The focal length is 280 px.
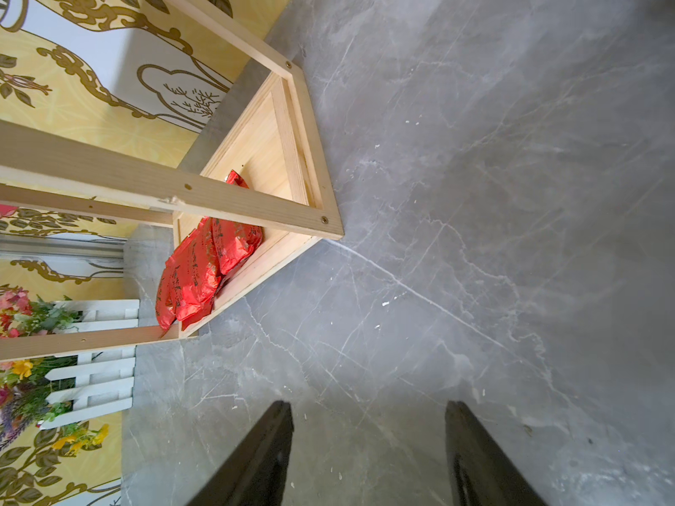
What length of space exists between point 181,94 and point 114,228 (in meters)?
0.449

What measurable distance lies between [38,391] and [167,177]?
609mm

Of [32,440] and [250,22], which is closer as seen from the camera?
[250,22]

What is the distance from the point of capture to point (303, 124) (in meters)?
0.264

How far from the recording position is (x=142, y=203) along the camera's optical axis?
14.7cm

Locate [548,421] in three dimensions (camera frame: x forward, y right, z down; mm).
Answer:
(133, 106, 79)

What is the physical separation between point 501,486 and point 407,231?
155 mm

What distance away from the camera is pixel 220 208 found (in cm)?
16.9

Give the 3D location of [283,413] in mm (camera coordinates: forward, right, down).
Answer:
(99, -18, 51)

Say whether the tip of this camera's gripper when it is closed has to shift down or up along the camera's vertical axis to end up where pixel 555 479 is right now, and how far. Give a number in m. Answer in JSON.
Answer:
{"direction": "down", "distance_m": 0.053}

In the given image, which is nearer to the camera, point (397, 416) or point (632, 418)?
point (632, 418)

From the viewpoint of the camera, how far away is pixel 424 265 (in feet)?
0.617

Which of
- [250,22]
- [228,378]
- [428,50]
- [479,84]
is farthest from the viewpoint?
[250,22]

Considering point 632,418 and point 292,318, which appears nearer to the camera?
point 632,418

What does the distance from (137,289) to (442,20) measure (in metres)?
0.727

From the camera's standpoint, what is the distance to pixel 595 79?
132 millimetres

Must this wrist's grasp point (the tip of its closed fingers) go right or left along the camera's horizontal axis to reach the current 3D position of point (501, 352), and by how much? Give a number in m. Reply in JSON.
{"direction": "right", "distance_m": 0.082}

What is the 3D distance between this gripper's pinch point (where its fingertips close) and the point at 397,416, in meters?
0.116

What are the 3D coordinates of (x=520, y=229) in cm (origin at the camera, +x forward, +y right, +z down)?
(15.0, 10.2, -1.2)

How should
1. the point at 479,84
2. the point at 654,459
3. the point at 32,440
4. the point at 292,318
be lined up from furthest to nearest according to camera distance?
the point at 32,440, the point at 292,318, the point at 479,84, the point at 654,459

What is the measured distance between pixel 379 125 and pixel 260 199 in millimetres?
109

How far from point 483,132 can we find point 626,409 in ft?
0.490

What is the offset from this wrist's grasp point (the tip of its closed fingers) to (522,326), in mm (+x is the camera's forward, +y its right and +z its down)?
(50, 91, -14)

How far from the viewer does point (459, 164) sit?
0.583 feet

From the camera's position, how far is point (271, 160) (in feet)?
0.951

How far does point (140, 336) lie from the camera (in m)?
0.381

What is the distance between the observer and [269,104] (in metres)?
0.300
